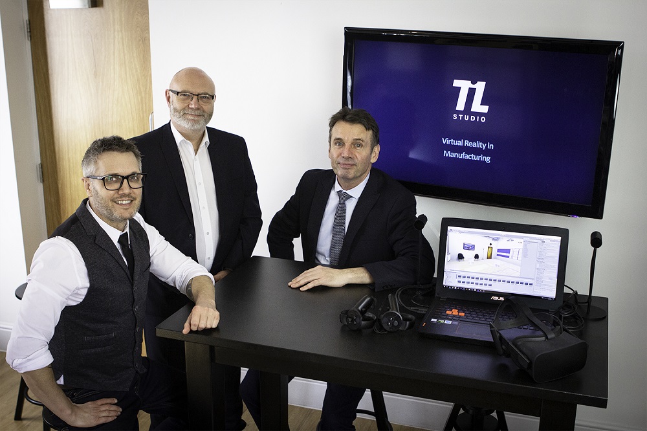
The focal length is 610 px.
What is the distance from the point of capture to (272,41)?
3010mm

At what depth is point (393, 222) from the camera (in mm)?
2449

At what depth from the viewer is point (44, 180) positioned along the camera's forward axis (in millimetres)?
3717

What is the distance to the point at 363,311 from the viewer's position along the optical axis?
1.91 m

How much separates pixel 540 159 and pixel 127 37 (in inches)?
89.6

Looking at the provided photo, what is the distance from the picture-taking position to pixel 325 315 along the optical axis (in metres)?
1.98

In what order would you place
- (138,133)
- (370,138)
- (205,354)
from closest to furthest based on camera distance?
(205,354) → (370,138) → (138,133)

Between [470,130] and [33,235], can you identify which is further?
[33,235]

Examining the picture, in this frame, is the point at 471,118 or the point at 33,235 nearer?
the point at 471,118

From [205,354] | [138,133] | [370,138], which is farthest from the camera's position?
[138,133]

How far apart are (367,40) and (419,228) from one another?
971 mm

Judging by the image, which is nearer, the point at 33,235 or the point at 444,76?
the point at 444,76

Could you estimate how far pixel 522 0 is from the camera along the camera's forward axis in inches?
101

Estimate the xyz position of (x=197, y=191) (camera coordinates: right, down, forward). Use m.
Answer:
(-0.55, -0.10, 2.61)

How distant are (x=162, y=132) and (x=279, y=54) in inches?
30.4

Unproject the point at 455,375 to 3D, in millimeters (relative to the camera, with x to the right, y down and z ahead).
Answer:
(354, 429, 1630)

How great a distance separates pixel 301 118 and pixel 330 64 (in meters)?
0.30

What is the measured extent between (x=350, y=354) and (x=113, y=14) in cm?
251

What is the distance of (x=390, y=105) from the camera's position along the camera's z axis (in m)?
2.72

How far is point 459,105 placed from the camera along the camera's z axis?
8.46 ft

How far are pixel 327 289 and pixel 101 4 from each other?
221cm

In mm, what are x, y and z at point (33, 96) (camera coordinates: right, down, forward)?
(-1719, -709, 3598)

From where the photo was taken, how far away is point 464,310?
202cm
